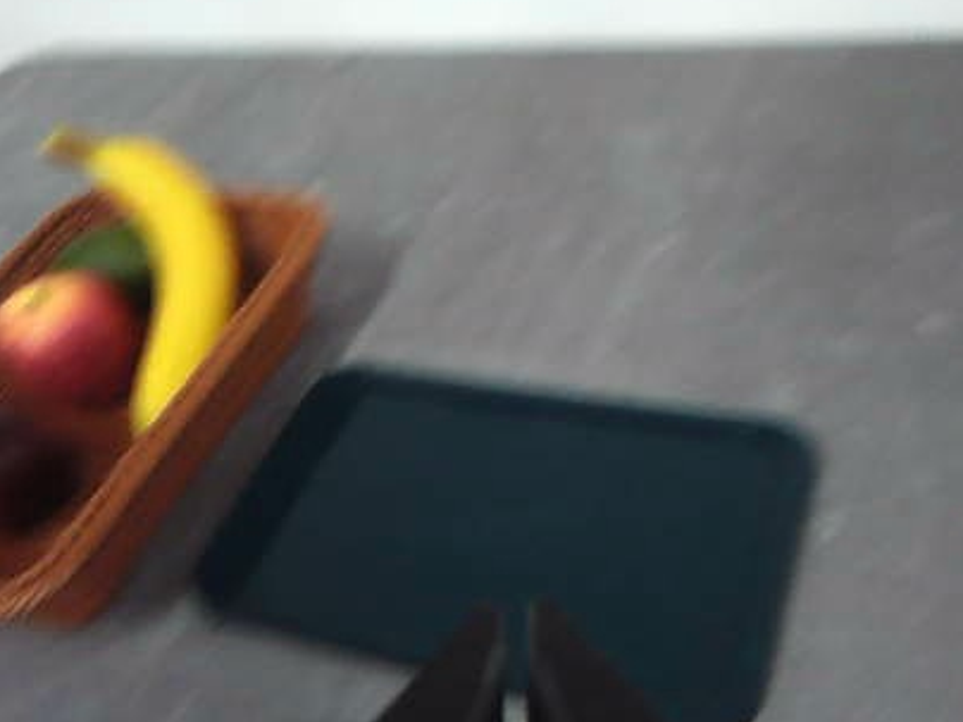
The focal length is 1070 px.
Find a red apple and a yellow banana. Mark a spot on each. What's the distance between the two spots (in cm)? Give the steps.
Red apple: pixel (65, 337), depth ~ 56.3 cm
Yellow banana: pixel (153, 187), depth ~ 60.9 cm
Gap across the image ~ 9.2 cm
Depth gap = 60.9 - 56.3 = 4.6 cm
Straight-line distance = sqrt(gap across the image**2 + depth gap**2) = sqrt(9.2**2 + 4.6**2) = 10.3 cm
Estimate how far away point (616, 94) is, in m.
0.74
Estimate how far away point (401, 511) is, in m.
0.51
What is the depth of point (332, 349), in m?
0.61
